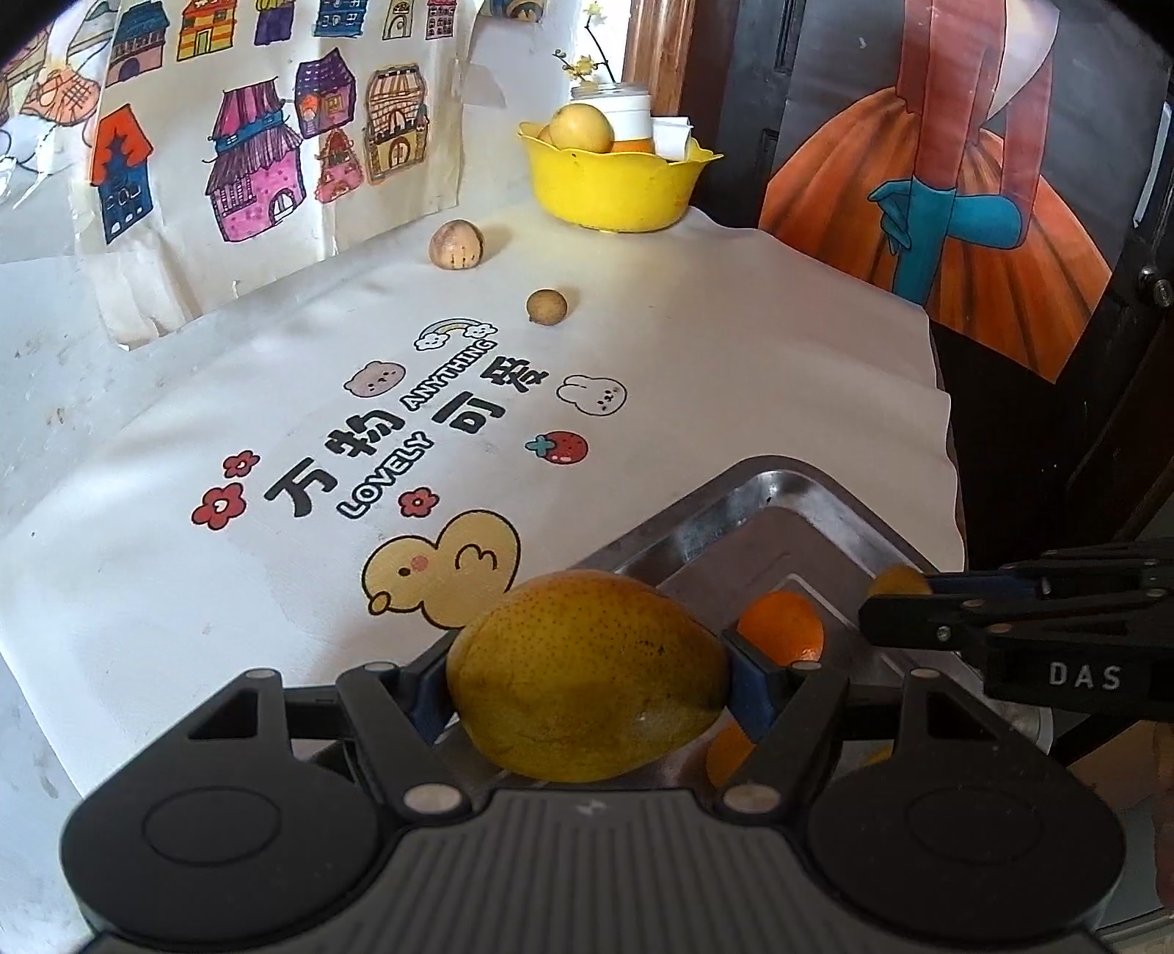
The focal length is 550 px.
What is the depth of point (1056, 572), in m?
0.15
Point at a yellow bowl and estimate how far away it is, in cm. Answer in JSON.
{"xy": [596, 190], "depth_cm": 45.6}
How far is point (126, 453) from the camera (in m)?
0.24
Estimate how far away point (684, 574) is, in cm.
21.8
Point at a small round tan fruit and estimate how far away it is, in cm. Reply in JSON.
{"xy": [458, 243], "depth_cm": 40.3}
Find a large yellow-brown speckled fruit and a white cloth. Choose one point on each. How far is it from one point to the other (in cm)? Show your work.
Large yellow-brown speckled fruit: at (585, 677), depth ~ 10.2 cm
White cloth: at (739, 349), depth ~ 37.6 cm
Offset across the image ~ 18.5 cm
Depth offset = 37.6 - 10.2 = 27.4 cm
Distance = sqrt(offset across the image**2 + depth offset**2) = sqrt(18.5**2 + 27.4**2) = 33.1 cm
